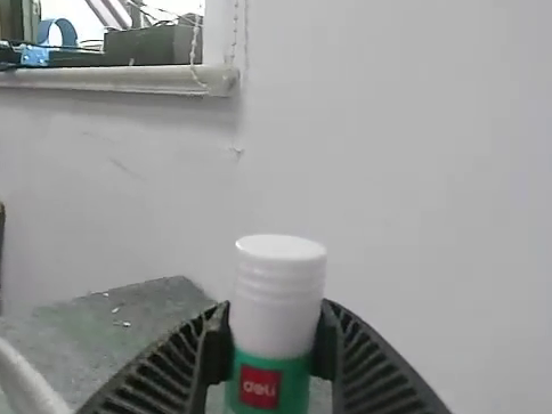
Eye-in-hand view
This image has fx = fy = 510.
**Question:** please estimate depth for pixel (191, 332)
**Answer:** 0.115 metres

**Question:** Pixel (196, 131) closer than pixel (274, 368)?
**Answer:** no

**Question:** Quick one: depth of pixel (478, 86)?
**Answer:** 0.384 metres

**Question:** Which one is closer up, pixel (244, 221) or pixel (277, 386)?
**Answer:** pixel (277, 386)

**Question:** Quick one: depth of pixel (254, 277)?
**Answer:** 0.114 metres

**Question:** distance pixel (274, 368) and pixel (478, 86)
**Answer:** 0.334 metres

